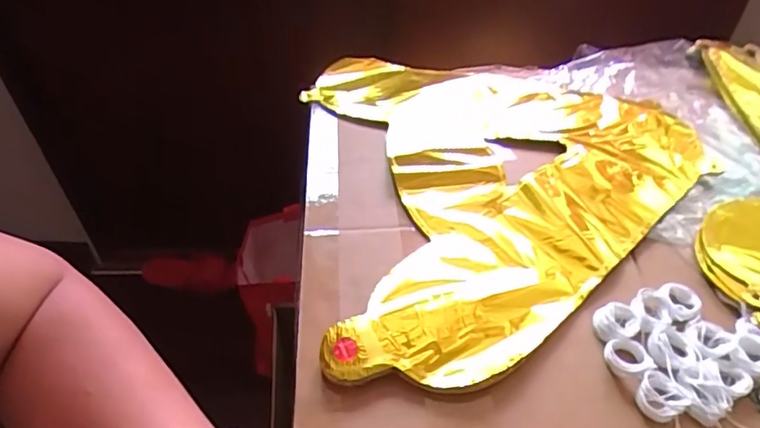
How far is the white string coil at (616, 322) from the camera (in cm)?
35.7
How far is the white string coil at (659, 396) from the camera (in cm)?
32.5
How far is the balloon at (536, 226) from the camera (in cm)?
48.5
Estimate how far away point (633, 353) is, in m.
0.339
